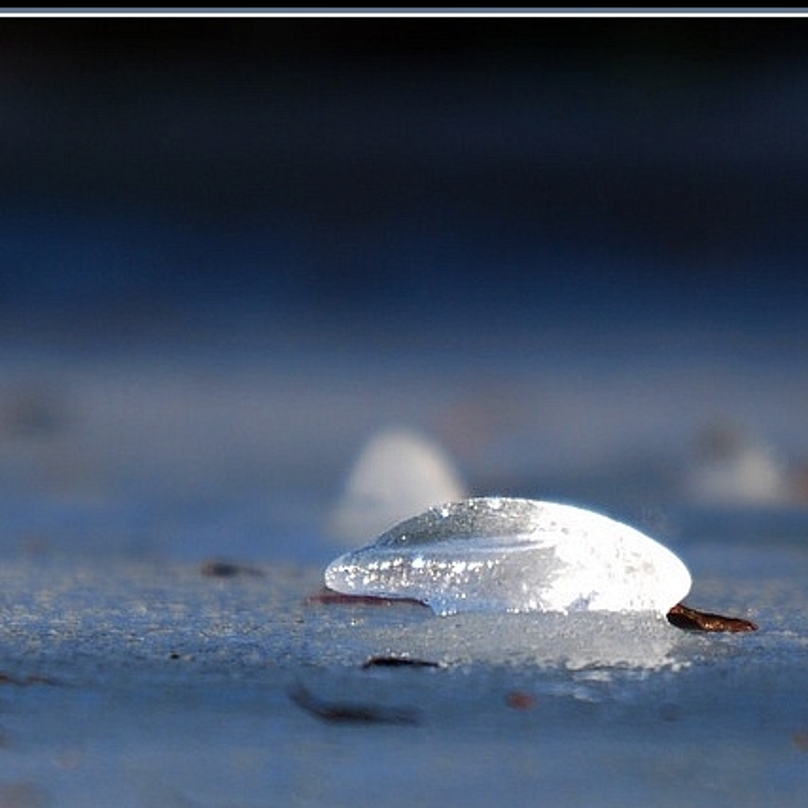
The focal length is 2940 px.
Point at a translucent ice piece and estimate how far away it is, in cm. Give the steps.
Location: (513, 562)
Edges: (335, 559), (684, 566)
Size in pixels = √((684 − 335)² + (566 − 559)²) = 349 px
Physical size ≈ 4.9 cm
Depth = focal length × physical size ÷ size in pixels = 2940 × 4.9 ÷ 349 = 41.3 cm
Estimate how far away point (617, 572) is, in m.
0.411
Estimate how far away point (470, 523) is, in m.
0.417
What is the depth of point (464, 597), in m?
0.415
